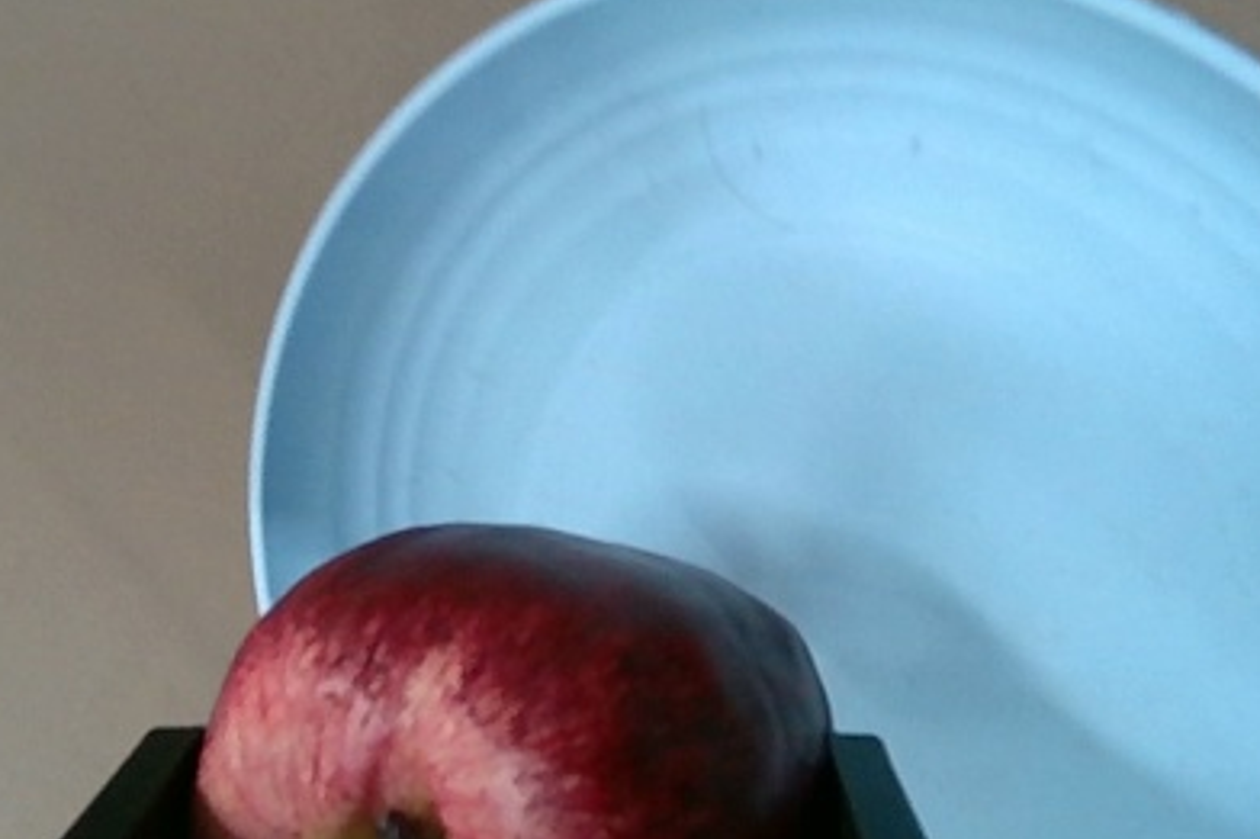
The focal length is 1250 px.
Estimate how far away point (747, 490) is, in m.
0.200
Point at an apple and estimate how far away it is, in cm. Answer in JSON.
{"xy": [512, 769], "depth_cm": 11.8}
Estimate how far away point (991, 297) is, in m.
0.175
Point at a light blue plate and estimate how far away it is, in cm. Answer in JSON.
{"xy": [898, 281], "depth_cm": 18.1}
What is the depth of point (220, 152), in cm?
24.6
